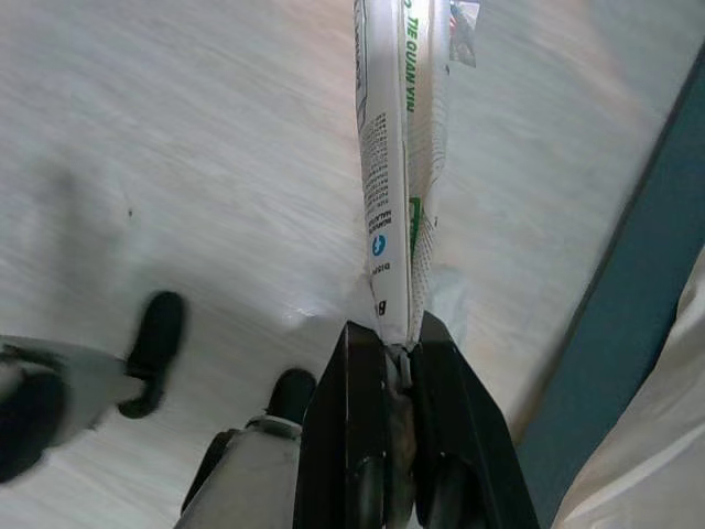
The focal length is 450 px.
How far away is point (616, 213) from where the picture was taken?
0.76 metres

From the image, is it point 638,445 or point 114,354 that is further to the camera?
point 114,354

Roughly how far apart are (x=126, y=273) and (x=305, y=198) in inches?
11.62

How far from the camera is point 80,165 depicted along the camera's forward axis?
26.98 inches

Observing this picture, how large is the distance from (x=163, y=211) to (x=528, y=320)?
0.60 m

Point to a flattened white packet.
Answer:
(399,165)

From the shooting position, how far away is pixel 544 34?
809 mm

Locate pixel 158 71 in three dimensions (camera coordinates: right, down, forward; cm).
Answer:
(-30.6, -29.7, 70.9)

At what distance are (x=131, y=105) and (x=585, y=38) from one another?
0.80 metres

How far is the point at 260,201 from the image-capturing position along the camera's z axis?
701mm

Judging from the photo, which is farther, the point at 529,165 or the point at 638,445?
the point at 529,165

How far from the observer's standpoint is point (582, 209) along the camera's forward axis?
2.479ft

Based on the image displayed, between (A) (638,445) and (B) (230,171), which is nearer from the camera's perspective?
(A) (638,445)

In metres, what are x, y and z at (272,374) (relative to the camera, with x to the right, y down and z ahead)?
(-0.120, 0.175, 0.681)

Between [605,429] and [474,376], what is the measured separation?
0.58 metres

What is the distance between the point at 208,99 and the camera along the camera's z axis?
708 millimetres

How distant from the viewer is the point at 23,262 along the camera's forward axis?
672 millimetres

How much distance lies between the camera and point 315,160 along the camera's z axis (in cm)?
71.3
